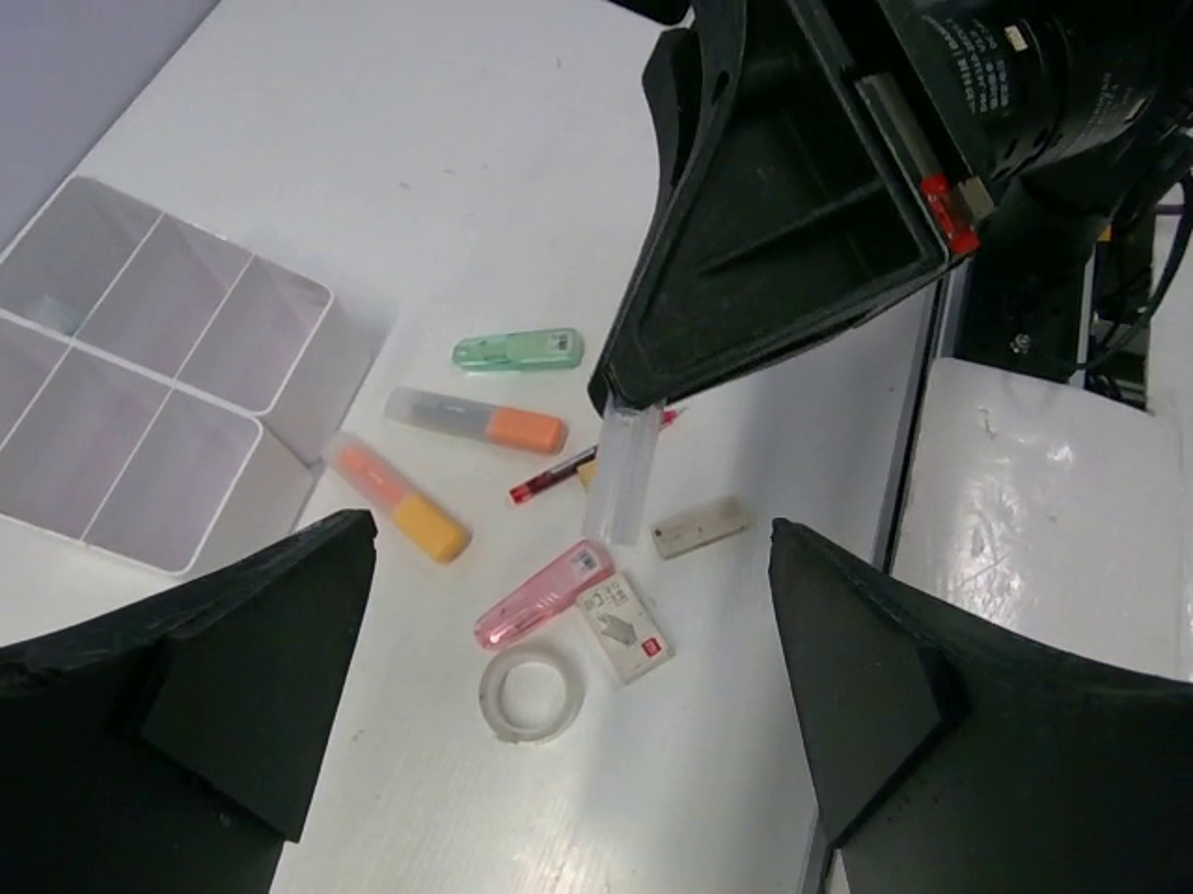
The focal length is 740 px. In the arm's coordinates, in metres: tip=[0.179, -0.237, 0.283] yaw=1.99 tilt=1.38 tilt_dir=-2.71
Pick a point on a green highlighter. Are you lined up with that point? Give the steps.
Green highlighter: pixel (545, 349)
Where the gripper would land if it went straight down: (634, 730)
Error right in the picture: about -0.052 m
Error up in the picture: about 0.234 m
Picture right, in the arm's axes = (cos(yaw), sin(yaw)) = (cos(1.99), sin(1.99)) = (-0.407, 0.913)
Picture up, in the arm's axes = (-sin(yaw), cos(yaw)) = (-0.913, -0.407)
Move = error right * picture right + error up * picture up = -0.052 * (-0.407, 0.913) + 0.234 * (-0.913, -0.407) = (-0.192, -0.143) m
Goal = tip + move = (0.179, -0.237) + (-0.192, -0.143) = (-0.013, -0.380) m
Distance to move = sqrt((-0.192)^2 + (-0.143)^2) = 0.239 m
Lined up (within 0.02 m)? 0.239 >= 0.02, so no
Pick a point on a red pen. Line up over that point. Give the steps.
Red pen: pixel (565, 470)
Where the gripper would land if it went straight down: (634, 730)
Error right in the picture: about -0.038 m
Error up in the picture: about 0.148 m
Picture right, in the arm's axes = (cos(yaw), sin(yaw)) = (cos(1.99), sin(1.99)) = (-0.407, 0.913)
Picture up, in the arm's axes = (-sin(yaw), cos(yaw)) = (-0.913, -0.407)
Move = error right * picture right + error up * picture up = -0.038 * (-0.407, 0.913) + 0.148 * (-0.913, -0.407) = (-0.120, -0.095) m
Goal = tip + move = (0.179, -0.237) + (-0.120, -0.095) = (0.059, -0.332) m
Distance to move = sqrt((-0.120)^2 + (-0.095)^2) = 0.153 m
Already lined up (within 0.02 m)? 0.153 >= 0.02, so no
